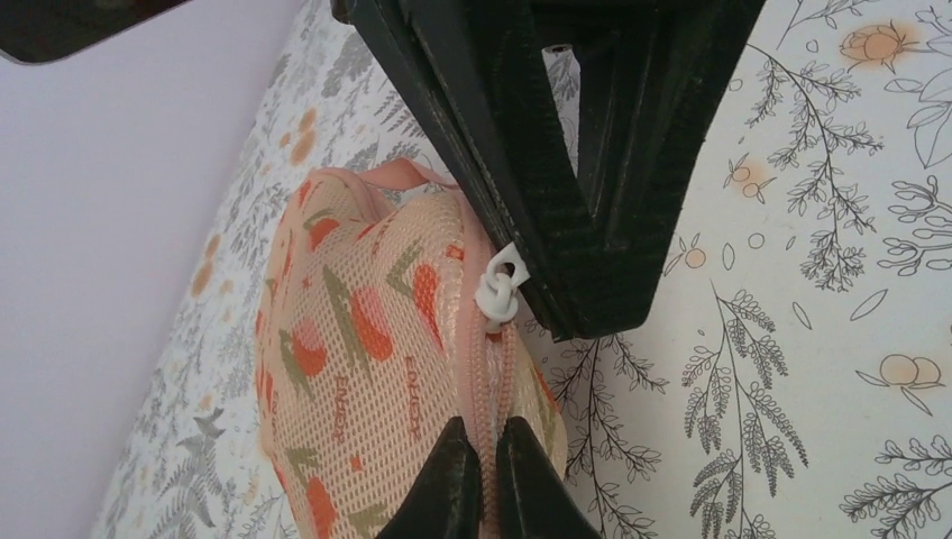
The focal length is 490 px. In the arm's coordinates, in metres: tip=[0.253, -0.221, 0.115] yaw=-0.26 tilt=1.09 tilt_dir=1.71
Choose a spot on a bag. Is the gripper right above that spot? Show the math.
Bag: at (387, 358)
Going straight down, the gripper lands at: (675, 488)
Error right in the image ≈ -0.044 m
Error up in the image ≈ 0.031 m
Image right, in the arm's axes = (cos(yaw), sin(yaw)) = (cos(-0.26), sin(-0.26)) = (0.966, -0.257)
Image up, in the arm's axes = (-sin(yaw), cos(yaw)) = (0.257, 0.966)
Move = error right × image right + error up × image up = -0.044 × (0.966, -0.257) + 0.031 × (0.257, 0.966) = (-0.035, 0.041) m
Target = tip + move = (0.253, -0.221) + (-0.035, 0.041) = (0.218, -0.180) m
Distance to move = √((-0.035)² + 0.041²) = 0.054 m
Lined up (within 0.02 m)? 0.054 ≥ 0.02, so no
